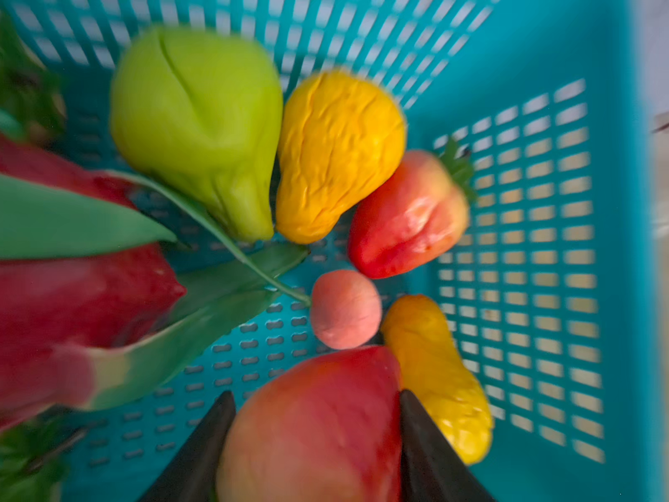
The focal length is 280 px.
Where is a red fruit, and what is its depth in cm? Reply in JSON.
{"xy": [314, 441], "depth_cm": 6.9}
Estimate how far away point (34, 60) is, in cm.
11.0
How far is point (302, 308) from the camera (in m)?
0.176
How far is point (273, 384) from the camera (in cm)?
8.2
